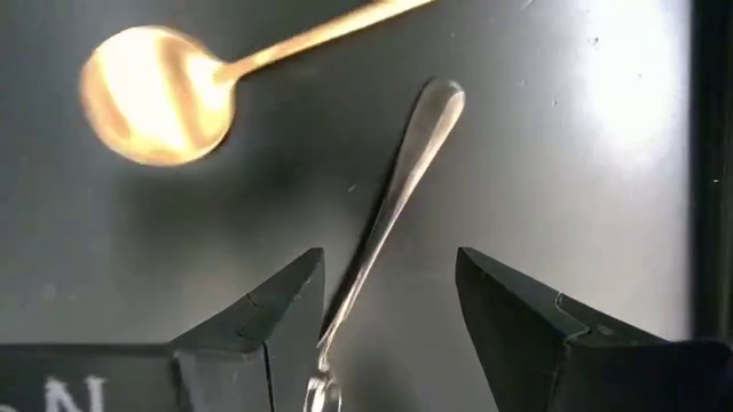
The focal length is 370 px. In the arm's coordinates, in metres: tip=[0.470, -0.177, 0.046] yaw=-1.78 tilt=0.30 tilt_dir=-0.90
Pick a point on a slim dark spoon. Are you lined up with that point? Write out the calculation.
Slim dark spoon: at (394, 188)
Where the gripper would land: (367, 234)
Gap right in the image ~ 0.011 m
Gap up in the image ~ 0.019 m
Image right, in the arm's axes = (cos(yaw), sin(yaw)) = (cos(-1.78), sin(-1.78)) = (-0.208, -0.978)
Image up, in the arm's axes = (-sin(yaw), cos(yaw)) = (0.978, -0.208)
Move = gap right * image right + gap up * image up = 0.011 * (-0.208, -0.978) + 0.019 * (0.978, -0.208) = (0.016, -0.015) m
Goal = tip + move = (0.470, -0.177) + (0.016, -0.015) = (0.486, -0.192) m
Length of the move = sqrt(0.016**2 + (-0.015)**2) = 0.022 m
Lined up (within 0.02 m)? 0.022 >= 0.02, so no
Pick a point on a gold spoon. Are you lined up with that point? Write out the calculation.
Gold spoon: at (155, 97)
Where the gripper would land: (367, 234)
Gap right in the image ~ -0.074 m
Gap up in the image ~ 0.050 m
Image right, in the arm's axes = (cos(yaw), sin(yaw)) = (cos(-1.78), sin(-1.78)) = (-0.208, -0.978)
Image up, in the arm's axes = (-sin(yaw), cos(yaw)) = (0.978, -0.208)
Move = gap right * image right + gap up * image up = -0.074 * (-0.208, -0.978) + 0.050 * (0.978, -0.208) = (0.064, 0.062) m
Goal = tip + move = (0.470, -0.177) + (0.064, 0.062) = (0.534, -0.115) m
Length of the move = sqrt(0.064**2 + 0.062**2) = 0.089 m
Lined up (within 0.02 m)? 0.089 >= 0.02, so no
